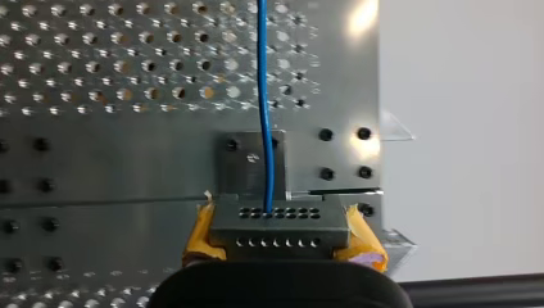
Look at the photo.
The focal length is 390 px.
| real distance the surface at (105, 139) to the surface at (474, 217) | 12.3 inches |
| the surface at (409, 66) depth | 12.5 inches |
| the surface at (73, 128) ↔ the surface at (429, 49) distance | 11.2 inches |
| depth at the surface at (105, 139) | 11.4 inches |
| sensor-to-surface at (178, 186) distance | 11.6 inches |
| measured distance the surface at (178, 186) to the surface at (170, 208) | 0.7 inches |
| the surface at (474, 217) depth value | 13.4 inches |
